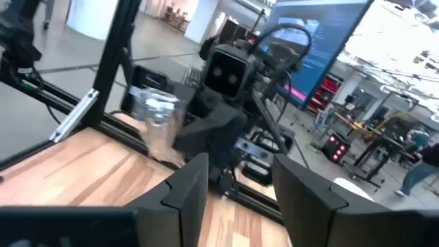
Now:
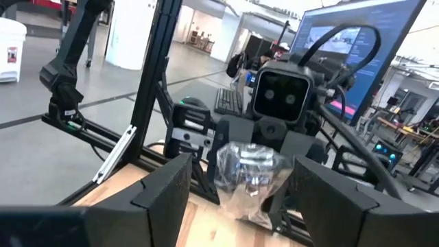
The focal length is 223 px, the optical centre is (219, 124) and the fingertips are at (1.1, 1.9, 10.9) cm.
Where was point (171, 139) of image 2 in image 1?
[128, 95]
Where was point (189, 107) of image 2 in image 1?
[150, 70]
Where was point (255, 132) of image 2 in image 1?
[197, 99]
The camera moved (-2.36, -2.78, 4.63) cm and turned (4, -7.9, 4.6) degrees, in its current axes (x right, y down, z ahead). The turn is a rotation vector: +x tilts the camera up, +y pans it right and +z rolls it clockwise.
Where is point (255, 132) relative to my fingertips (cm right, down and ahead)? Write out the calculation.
In image 1: (197, 99)
Lens distortion: small
Corrected for the turn = (197, 99) rotated by (-4, 7.9, -4.6) degrees = (227, 115)
Parallax in x = 227 - 255 = -28 px
Pixels from centre = 227 - 219 = 8 px
Depth = (focal length · move right - pixels from centre · move ahead) / parallax = (223 · (-2.36) - 8 · 4.63) / (-28) = (-526.28 - 37.04) / (-28) = -563.32 / (-28) = 20.1 cm
Right of the camera = (x - centre x) · depth / focal length = (255 - 219) · 20.1 / 223 = 3.2 cm
Down from the camera = (y - centre y) · depth / focal length = (132 - 124) · 20.1 / 223 = 0.7 cm
Offset = (right, down, depth) - fingertips = (3.2, 0.7, 20.1) - (1.1, 1.9, 10.9) = (2.1, -1.2, 9.2) cm
Between the fingers? no
